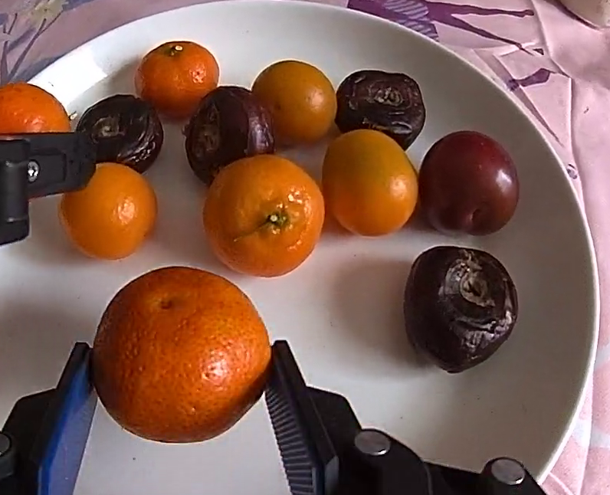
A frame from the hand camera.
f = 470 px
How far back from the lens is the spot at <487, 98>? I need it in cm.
Roughly 19.3cm from the viewpoint.

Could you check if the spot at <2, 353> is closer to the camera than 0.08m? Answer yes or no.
no

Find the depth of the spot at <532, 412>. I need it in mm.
About 132mm.

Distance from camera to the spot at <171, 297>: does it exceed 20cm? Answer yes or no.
no

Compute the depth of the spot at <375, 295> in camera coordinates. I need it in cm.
Approximately 17.1cm.

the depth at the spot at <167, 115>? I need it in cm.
I'd say 19.6cm.

